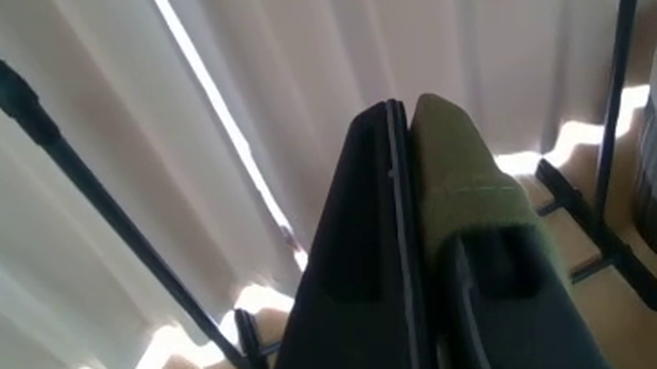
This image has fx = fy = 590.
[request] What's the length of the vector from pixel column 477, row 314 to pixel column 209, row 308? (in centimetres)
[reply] 120.9 centimeters
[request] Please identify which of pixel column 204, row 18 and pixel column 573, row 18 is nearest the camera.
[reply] pixel column 204, row 18
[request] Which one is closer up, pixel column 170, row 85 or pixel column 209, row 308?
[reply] pixel column 170, row 85
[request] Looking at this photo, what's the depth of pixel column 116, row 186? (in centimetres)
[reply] 95.6 centimeters
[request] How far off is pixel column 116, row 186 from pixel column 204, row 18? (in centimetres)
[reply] 32.7 centimeters
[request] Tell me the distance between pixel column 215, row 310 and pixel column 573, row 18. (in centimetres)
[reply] 91.0 centimeters
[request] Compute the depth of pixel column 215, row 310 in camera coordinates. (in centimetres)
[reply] 126.7 centimeters
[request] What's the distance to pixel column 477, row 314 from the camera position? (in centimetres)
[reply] 10.1 centimeters
